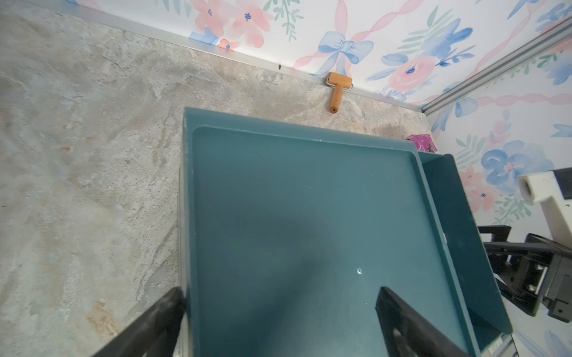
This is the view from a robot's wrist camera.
> How far is the wooden roller at (337, 89) from me, looking through this camera, in m?
0.502 metres.
> What's the depth of the point at (519, 106) in this frame, in m?
0.586 metres.
> Are the camera and the point at (350, 74) separated by more than 1 metre? (Y/N)
N.
> Tell me the distance between the camera and the point at (274, 197). In m, please.
0.118 metres.
> Which is closest to the camera between the point at (233, 275) and the point at (402, 326)?
The point at (402, 326).
